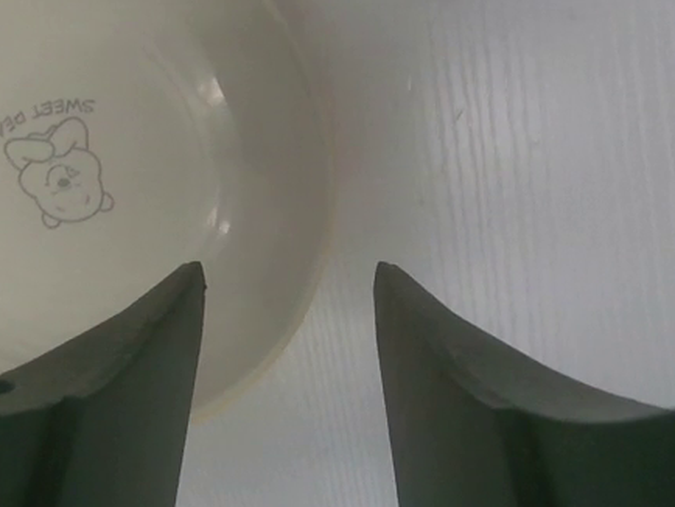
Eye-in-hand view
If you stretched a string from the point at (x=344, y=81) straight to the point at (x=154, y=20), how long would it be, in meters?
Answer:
0.069
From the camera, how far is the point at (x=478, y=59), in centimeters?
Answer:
20.8
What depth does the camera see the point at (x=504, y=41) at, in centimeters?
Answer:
20.6
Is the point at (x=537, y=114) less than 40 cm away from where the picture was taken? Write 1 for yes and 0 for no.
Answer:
1
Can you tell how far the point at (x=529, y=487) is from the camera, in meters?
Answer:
0.056
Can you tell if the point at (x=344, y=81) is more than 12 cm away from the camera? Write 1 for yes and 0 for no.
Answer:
1
